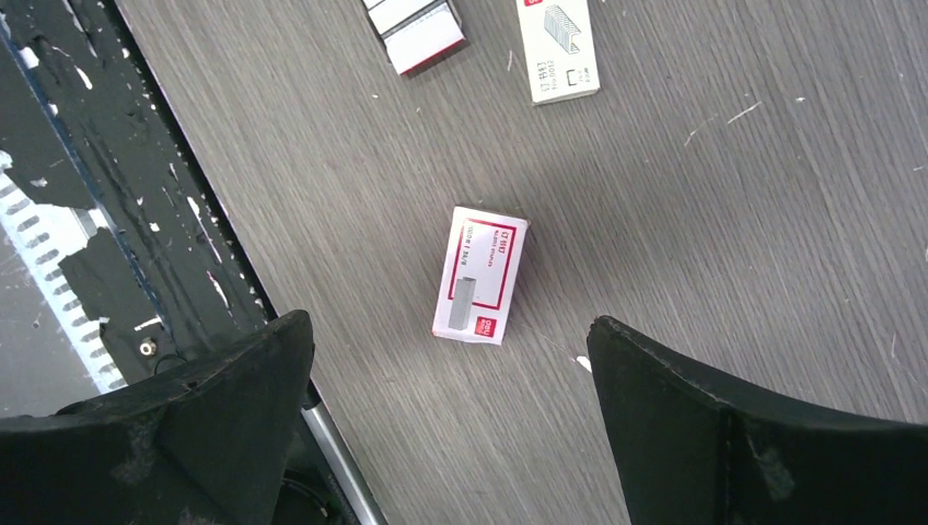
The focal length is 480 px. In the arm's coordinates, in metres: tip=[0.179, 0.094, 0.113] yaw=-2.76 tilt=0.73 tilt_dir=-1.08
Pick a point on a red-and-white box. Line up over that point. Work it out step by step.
Red-and-white box: pixel (488, 234)
Where the gripper would land: (468, 278)
Offset right in the image ~ 0.010 m
Offset up in the image ~ 0.022 m
Image right, in the arm's axes = (cos(yaw), sin(yaw)) = (cos(-2.76), sin(-2.76)) = (-0.928, -0.372)
Image up, in the arm's axes = (-sin(yaw), cos(yaw)) = (0.372, -0.928)
Move = offset right * image right + offset up * image up = 0.010 * (-0.928, -0.372) + 0.022 * (0.372, -0.928) = (-0.001, -0.024) m
Goal = tip + move = (0.179, 0.094) + (-0.001, -0.024) = (0.178, 0.070) m
Length of the move = sqrt((-0.001)**2 + (-0.024)**2) = 0.024 m
Lined up before moving (within 0.02 m)? 0.024 >= 0.02, so no
